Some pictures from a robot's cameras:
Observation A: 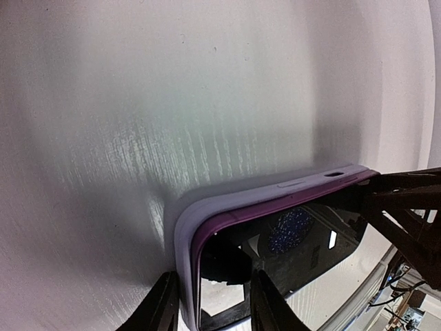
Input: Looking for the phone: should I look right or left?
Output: Right
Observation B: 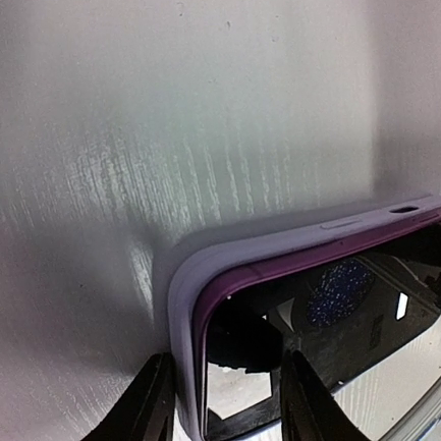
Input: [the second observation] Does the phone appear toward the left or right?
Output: Right
